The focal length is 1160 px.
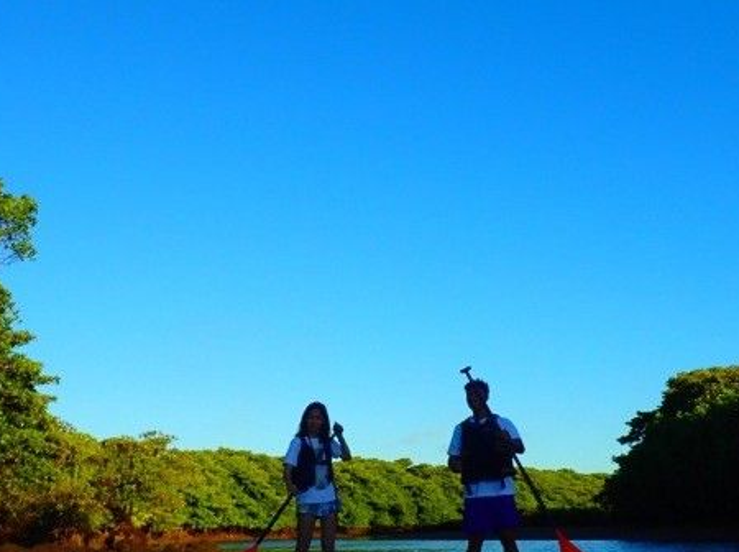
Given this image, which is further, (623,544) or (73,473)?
(73,473)

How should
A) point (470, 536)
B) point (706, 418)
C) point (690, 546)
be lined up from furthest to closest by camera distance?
1. point (706, 418)
2. point (690, 546)
3. point (470, 536)

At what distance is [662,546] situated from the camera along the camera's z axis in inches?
1499

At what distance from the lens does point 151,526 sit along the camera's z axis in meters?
59.2

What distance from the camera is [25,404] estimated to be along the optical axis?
3870cm

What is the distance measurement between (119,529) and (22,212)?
87.1ft

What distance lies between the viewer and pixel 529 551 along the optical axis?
33.8m

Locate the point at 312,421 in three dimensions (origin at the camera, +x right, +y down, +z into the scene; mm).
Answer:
(-727, 1870, 15140)

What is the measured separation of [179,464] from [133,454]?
6.18 metres

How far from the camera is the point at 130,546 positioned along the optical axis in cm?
5720

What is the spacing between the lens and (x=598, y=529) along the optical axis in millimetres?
64299

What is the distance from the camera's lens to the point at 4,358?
31626 mm

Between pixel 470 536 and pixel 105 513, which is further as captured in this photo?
pixel 105 513

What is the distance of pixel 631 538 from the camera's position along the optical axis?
49.2 m

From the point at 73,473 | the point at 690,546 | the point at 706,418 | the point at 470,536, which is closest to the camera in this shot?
the point at 470,536

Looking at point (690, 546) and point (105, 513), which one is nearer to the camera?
point (690, 546)

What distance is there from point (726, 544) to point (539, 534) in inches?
1340

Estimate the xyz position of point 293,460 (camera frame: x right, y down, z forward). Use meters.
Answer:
(-0.97, 2.34, 14.92)

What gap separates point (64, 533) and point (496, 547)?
17.7 metres

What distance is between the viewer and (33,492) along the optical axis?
40274 mm

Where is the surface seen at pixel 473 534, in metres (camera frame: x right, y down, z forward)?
(1.21, 2.99, 13.60)

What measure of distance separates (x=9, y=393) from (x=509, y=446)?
23.0 meters

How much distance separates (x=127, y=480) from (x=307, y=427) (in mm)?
41332
